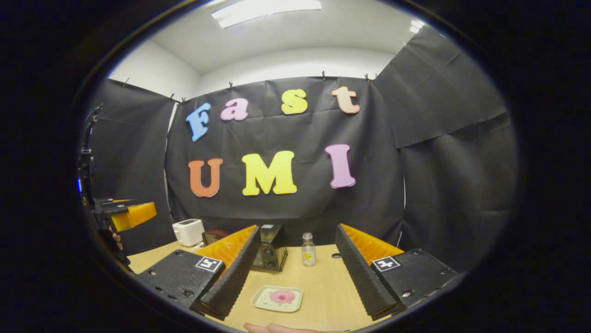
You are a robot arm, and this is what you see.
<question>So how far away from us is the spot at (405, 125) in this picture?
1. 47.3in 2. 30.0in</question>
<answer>2. 30.0in</answer>
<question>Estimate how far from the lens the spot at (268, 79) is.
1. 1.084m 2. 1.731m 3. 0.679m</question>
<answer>1. 1.084m</answer>
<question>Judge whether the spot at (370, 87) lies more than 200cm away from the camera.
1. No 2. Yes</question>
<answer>1. No</answer>
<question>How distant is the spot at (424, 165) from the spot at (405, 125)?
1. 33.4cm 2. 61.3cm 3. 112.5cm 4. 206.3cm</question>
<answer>1. 33.4cm</answer>
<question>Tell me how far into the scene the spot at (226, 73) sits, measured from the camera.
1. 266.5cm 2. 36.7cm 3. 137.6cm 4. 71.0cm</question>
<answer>3. 137.6cm</answer>
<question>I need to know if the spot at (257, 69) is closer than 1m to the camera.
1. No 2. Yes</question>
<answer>1. No</answer>
